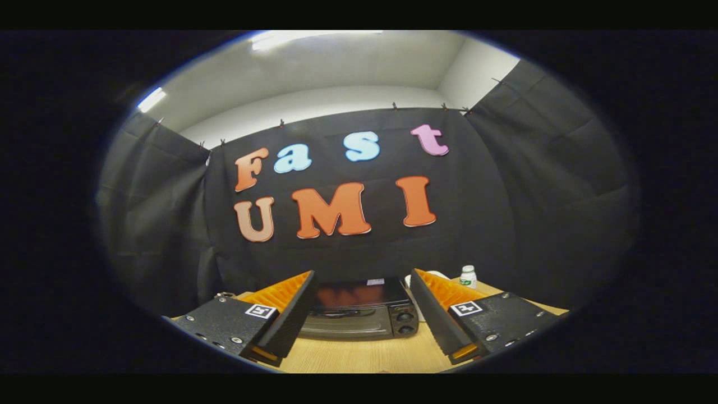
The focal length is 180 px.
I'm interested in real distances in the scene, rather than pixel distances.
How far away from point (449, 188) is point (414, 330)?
81.7cm

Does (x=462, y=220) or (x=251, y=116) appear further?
(x=251, y=116)

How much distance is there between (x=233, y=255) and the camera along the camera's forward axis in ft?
2.975

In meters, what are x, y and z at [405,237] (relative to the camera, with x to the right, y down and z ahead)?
(0.206, 0.157, 0.887)

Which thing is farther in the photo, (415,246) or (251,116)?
(251,116)

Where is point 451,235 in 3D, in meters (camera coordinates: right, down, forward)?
(0.461, 0.157, 0.885)

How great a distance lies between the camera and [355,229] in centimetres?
89.6

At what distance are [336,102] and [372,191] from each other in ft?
4.546

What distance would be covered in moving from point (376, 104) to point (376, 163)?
119.2 centimetres

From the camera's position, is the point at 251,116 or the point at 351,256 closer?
the point at 351,256

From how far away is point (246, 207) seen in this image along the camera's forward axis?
94.0cm

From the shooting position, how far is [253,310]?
0.072 m

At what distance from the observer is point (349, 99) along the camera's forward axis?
160.9 cm

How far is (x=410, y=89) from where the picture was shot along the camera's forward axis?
1.733 metres

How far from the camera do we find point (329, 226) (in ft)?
2.959

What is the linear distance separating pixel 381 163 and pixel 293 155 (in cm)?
50.8

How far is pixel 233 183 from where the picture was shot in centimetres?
96.3

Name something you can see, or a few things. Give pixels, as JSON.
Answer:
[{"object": "pale wood-grain table", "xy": [364, 353]}, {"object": "small white bottle", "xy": [468, 276]}, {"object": "toaster oven", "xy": [359, 314]}]
